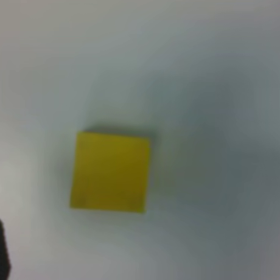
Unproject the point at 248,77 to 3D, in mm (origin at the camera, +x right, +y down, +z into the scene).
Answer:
(70, -41, 241)

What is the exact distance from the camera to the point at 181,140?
233 mm

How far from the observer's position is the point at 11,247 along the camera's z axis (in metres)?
0.217

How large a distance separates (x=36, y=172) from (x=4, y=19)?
9.4 centimetres

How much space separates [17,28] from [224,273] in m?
0.198

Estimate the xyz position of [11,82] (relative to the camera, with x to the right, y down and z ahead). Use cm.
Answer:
(-7.7, -3.4, 22.0)

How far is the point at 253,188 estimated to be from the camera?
9.38 inches

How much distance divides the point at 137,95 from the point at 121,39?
0.119 ft

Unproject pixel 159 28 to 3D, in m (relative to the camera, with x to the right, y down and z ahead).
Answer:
(0.012, -0.071, 0.234)

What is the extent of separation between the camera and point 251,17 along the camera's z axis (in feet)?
0.797

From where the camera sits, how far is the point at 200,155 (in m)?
0.235

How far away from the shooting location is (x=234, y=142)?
0.238m

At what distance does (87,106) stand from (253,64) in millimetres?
112

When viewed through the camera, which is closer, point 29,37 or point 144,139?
point 144,139

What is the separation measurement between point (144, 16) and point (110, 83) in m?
0.048

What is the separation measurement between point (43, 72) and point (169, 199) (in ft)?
0.363

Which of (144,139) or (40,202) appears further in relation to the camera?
(40,202)

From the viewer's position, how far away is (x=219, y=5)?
0.241 meters

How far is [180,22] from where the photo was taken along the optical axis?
23.6 centimetres

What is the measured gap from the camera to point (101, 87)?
0.228 m
